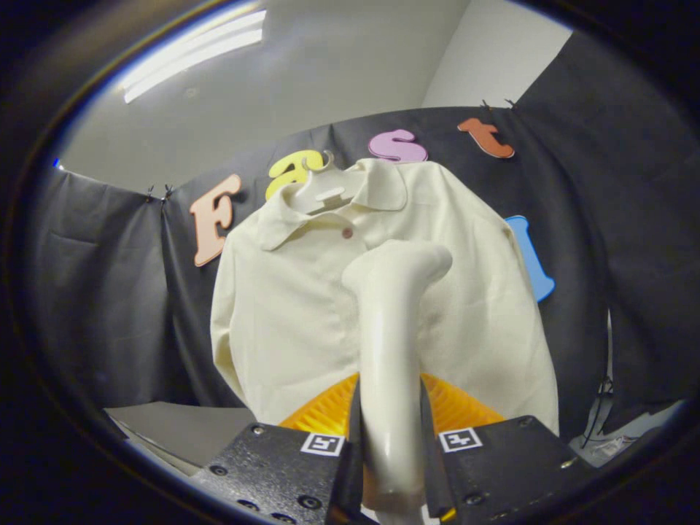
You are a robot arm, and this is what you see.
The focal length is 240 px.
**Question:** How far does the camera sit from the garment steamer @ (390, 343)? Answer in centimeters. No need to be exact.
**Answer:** 12 cm

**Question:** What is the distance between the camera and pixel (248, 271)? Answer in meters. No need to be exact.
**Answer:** 0.33 m

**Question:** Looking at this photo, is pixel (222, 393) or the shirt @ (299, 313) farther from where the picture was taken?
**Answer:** Pixel (222, 393)

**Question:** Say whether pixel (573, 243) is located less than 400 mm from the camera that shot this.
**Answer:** No

